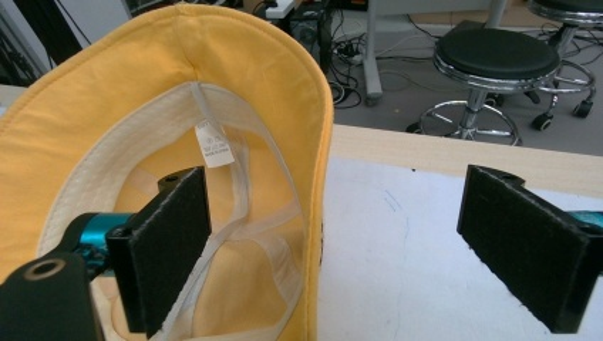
Any idea how far the spot at column 413, row 185 is from the white label at column 212, row 142, in mm? Reply in plain English. Answer: As the crow flies, the spot at column 413, row 185 to the white label at column 212, row 142 is 152 mm.
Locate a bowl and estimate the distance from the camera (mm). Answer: I don't see a bowl.
